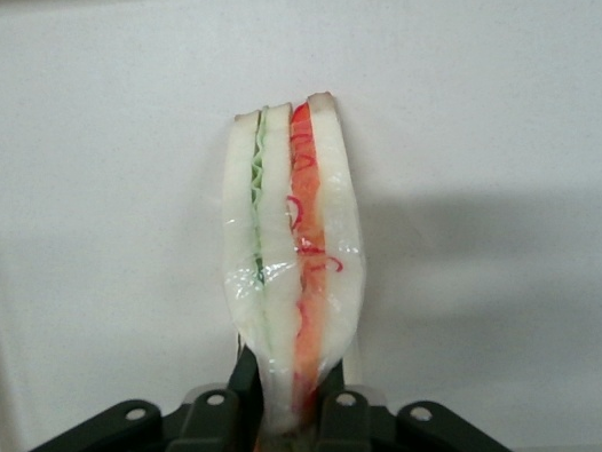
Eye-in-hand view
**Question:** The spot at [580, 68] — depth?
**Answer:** approx. 187 mm

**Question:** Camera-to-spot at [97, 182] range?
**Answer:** approx. 222 mm

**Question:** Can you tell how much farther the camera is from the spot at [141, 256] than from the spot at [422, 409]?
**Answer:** approx. 119 mm

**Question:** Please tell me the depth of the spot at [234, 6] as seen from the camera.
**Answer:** approx. 199 mm

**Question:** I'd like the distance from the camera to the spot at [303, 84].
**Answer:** approx. 202 mm

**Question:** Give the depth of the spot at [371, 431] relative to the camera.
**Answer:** approx. 106 mm

